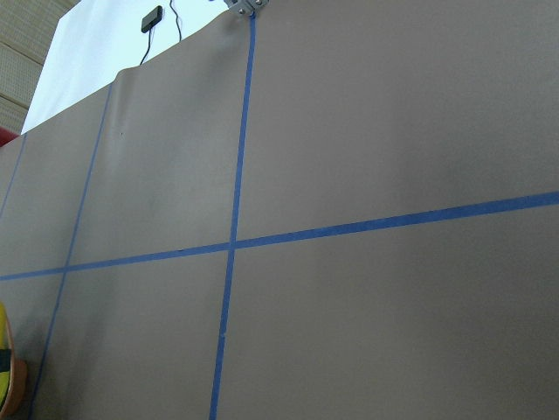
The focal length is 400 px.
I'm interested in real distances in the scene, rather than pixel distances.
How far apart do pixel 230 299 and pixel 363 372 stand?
0.588 feet

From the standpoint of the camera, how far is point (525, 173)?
324mm

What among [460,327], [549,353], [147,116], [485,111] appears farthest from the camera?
[147,116]

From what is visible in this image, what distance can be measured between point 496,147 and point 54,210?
2.653 ft

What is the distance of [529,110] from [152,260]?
488mm

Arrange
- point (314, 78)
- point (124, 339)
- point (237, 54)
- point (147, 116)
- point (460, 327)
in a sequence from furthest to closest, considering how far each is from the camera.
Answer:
point (147, 116), point (237, 54), point (124, 339), point (314, 78), point (460, 327)

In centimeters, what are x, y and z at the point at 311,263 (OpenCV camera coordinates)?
(3.3, 5.7, 41.7)

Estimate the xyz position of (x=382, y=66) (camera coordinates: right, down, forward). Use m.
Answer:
(0.113, -0.156, 0.443)

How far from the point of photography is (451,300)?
1.072 feet

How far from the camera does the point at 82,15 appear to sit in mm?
1464

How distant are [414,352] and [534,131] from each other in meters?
0.206

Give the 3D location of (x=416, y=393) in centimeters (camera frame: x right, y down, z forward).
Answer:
(10.9, 14.7, 32.0)

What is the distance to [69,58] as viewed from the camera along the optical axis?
139.2 cm

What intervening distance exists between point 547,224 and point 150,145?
0.575 metres

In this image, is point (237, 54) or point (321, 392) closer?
point (321, 392)

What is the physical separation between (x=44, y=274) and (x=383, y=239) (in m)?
0.673

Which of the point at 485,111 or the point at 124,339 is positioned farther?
the point at 124,339

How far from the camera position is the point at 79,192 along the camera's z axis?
780mm

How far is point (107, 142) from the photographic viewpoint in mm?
777

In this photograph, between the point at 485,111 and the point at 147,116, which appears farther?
the point at 147,116

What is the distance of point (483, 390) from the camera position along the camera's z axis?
0.294 m

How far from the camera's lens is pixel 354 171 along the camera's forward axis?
42.2cm

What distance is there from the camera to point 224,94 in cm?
60.0
